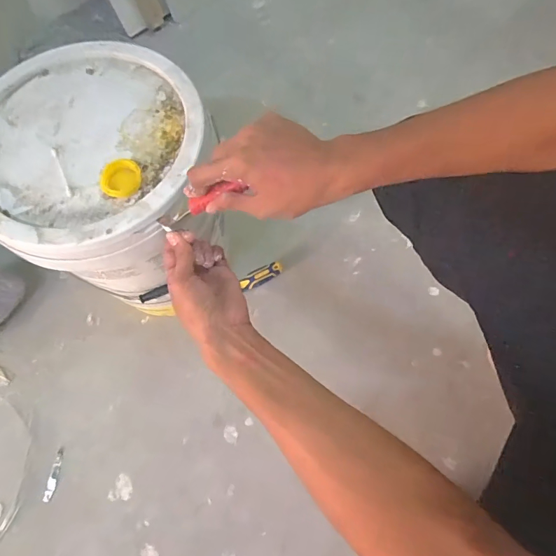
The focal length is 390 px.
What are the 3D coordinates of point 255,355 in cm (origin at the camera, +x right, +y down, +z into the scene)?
(-2.2, 7.7, 38.5)

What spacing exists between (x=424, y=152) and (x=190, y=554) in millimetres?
676

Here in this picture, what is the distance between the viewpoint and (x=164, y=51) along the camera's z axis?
1039 millimetres

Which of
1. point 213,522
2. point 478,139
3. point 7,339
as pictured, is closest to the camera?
point 478,139

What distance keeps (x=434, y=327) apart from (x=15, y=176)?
696 mm

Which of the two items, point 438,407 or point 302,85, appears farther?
point 302,85

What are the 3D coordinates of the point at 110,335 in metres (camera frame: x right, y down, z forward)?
(-0.319, 0.109, 0.741)

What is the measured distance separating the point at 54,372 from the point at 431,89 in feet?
3.62

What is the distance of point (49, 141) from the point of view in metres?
0.45

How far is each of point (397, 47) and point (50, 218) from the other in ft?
3.17

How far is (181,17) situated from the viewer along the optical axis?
1000 mm

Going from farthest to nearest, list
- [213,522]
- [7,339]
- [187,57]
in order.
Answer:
1. [187,57]
2. [7,339]
3. [213,522]

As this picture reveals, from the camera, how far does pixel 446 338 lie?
0.73 m

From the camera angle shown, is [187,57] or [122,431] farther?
[187,57]

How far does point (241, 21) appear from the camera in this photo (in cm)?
99.3

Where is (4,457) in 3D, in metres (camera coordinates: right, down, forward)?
(-0.467, 0.307, 0.664)

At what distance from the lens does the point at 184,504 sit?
0.65 metres

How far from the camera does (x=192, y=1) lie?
983mm

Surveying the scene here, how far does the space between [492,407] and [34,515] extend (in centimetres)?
78.9

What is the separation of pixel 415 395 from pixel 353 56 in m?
0.85

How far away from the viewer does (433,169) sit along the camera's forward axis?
1.193 ft

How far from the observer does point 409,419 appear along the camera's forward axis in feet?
2.26
